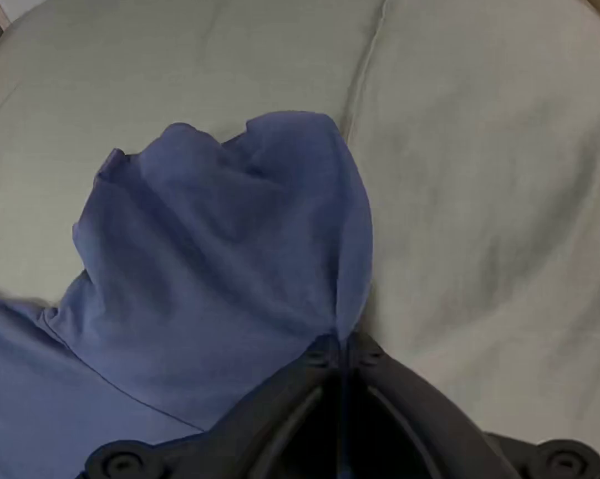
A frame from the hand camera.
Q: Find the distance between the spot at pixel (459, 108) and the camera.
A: It's about 17 centimetres away.
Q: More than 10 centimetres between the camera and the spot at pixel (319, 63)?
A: yes
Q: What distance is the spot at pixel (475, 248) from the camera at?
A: It's 14 centimetres away.
